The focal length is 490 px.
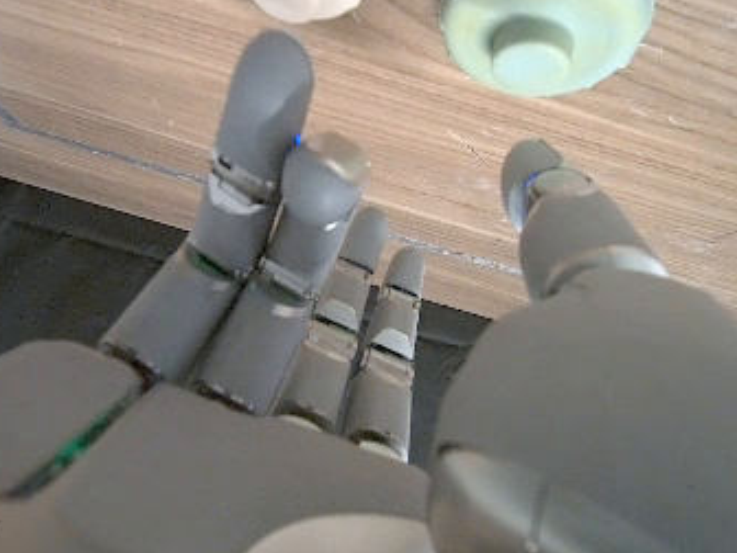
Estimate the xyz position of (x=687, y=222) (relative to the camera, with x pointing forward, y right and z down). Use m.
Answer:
(0.298, 0.185, -0.028)

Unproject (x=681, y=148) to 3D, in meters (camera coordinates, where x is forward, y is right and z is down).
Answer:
(0.232, 0.141, -0.053)

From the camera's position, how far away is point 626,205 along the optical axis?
0.970ft

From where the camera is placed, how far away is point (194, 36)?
24.1 cm

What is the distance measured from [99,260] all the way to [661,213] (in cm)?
66.7

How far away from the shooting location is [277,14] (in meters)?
0.166

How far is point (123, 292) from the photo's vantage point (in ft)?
2.196

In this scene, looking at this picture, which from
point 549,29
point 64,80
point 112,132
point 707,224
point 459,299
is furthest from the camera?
point 459,299

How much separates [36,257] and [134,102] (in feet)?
1.533

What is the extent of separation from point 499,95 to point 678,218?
5.74 inches

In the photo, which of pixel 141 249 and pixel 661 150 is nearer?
pixel 661 150

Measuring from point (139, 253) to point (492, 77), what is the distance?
0.622 m

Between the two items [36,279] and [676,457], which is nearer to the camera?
[676,457]

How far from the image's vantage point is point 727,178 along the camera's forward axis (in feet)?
0.812

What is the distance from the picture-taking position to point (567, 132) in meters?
0.242

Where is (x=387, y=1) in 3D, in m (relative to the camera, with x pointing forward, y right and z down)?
(0.190, 0.006, -0.095)

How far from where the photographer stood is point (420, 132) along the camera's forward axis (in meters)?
0.275

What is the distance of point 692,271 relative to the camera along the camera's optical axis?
365 mm

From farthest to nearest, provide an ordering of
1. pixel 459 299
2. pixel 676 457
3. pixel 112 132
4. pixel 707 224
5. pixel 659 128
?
1. pixel 459 299
2. pixel 112 132
3. pixel 707 224
4. pixel 659 128
5. pixel 676 457

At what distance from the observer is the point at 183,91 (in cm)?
29.8

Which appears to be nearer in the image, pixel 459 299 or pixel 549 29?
pixel 549 29

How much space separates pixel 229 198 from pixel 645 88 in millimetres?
179

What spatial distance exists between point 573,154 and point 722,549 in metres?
0.239
